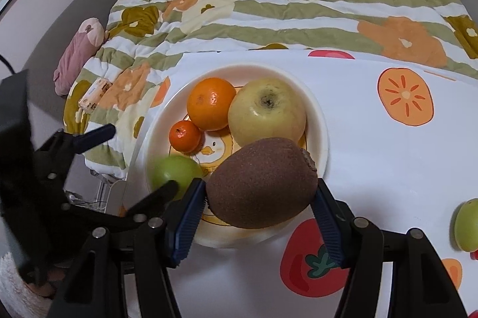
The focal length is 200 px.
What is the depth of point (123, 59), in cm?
68.9
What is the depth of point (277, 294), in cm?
14.9
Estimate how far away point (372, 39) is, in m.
0.44
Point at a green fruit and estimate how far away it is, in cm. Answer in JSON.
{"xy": [180, 169], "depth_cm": 17.7}
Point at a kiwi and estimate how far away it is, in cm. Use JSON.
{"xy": [267, 182], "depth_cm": 9.6}
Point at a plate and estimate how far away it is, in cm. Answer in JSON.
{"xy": [214, 232], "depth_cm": 17.1}
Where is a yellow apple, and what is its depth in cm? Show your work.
Pixel: (267, 108)
Endpoints: (228, 114), (304, 108)
Span in the image = √((304 − 228)² + (114 − 108)²) = 76 px
Physical span ≈ 6.7 cm
Depth = focal length × physical span ÷ span in the image = 200 × 6.7 ÷ 76 = 17.6 cm
